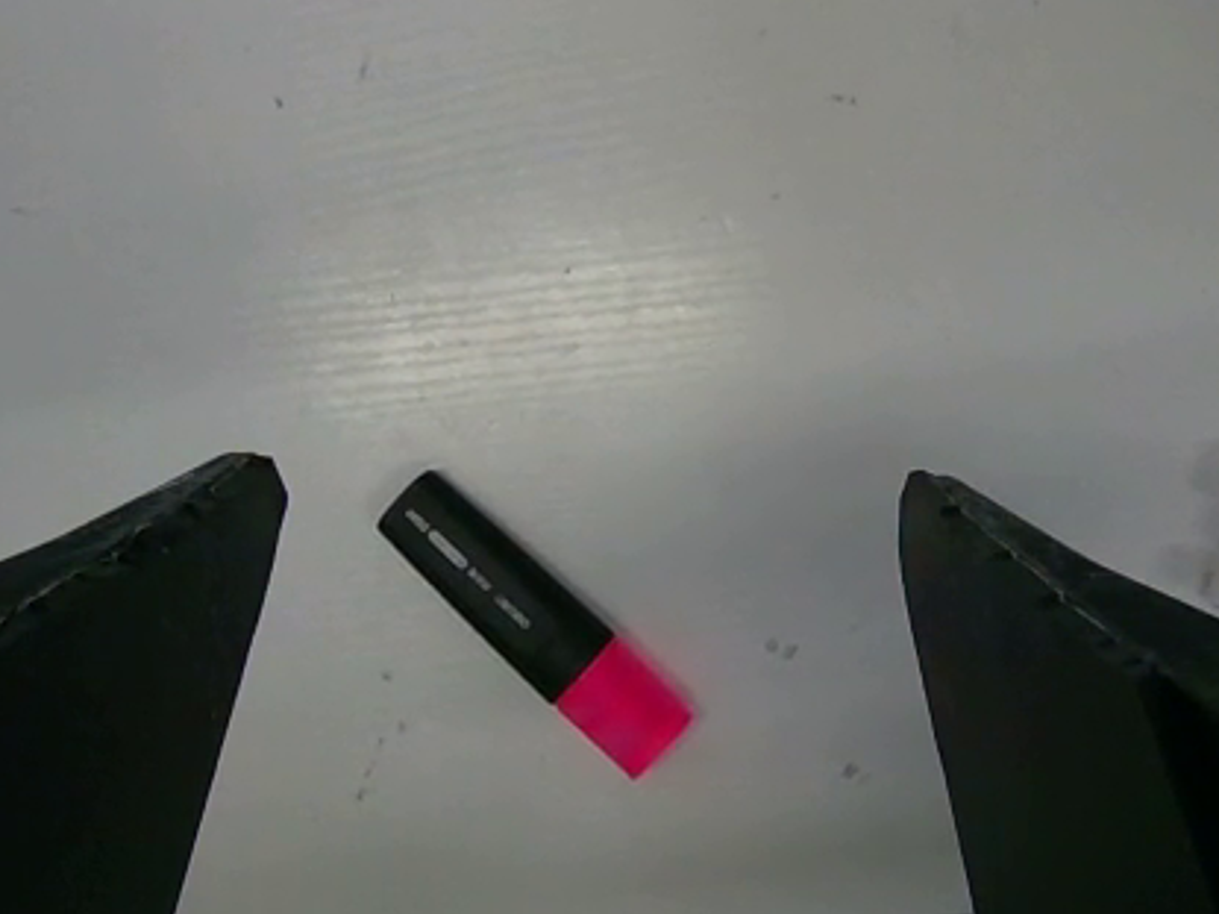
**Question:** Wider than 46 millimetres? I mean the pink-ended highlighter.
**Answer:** no

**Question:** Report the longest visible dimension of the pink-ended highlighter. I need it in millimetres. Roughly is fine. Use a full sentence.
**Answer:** The physical length of the pink-ended highlighter comes to roughly 104 millimetres.

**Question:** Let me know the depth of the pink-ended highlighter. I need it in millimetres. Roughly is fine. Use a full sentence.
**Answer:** The camera is separated from the pink-ended highlighter by 328 millimetres.

